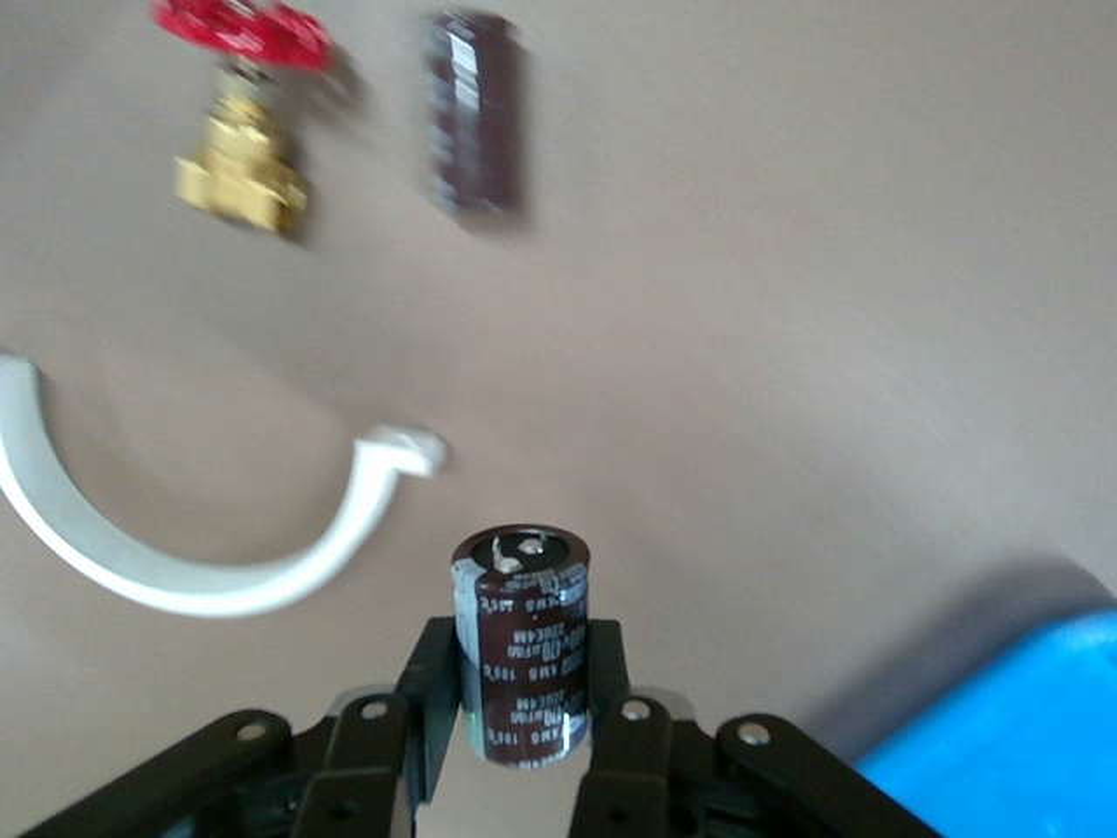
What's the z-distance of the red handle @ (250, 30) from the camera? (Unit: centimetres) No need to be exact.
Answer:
20 centimetres
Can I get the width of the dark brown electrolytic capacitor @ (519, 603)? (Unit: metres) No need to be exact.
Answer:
0.03 metres
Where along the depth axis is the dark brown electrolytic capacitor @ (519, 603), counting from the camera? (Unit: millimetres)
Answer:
135 millimetres
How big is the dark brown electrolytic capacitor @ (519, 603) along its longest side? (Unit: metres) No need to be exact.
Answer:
0.05 metres
